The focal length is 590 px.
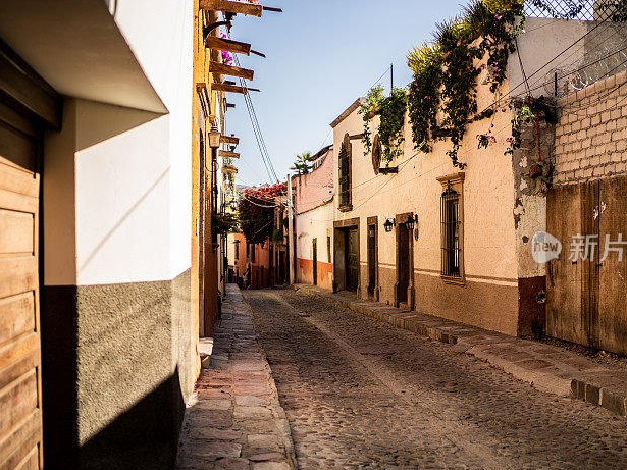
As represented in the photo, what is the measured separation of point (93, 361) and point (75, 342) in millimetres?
144

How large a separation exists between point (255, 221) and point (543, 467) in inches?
1166

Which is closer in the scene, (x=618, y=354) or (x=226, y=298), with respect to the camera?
(x=618, y=354)

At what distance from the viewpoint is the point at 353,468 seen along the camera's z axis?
398 centimetres

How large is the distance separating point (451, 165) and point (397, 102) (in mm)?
3479

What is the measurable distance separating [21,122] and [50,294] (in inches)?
36.0

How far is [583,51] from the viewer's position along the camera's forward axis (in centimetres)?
973

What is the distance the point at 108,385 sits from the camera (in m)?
3.40

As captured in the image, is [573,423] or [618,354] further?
[618,354]

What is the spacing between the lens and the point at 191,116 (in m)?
5.78

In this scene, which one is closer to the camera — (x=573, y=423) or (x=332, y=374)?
(x=573, y=423)

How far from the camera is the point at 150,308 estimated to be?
139 inches

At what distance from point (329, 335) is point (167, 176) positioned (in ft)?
25.2

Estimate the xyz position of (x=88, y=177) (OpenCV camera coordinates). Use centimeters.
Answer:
(-124, -31, 337)

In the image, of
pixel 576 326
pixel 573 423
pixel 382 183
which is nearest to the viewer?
pixel 573 423

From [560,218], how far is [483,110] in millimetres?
2525

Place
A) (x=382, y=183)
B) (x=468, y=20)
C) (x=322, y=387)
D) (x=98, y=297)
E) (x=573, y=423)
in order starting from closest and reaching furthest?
(x=98, y=297) → (x=573, y=423) → (x=322, y=387) → (x=468, y=20) → (x=382, y=183)

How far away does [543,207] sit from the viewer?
902 centimetres

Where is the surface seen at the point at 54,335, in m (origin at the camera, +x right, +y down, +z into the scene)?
(-1.41, 0.55, 3.32)

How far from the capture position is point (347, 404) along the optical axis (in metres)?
5.75

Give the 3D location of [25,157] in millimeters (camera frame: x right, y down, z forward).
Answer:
(-1464, -394, 3137)

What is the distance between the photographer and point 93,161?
3391 millimetres

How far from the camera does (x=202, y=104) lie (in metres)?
7.78
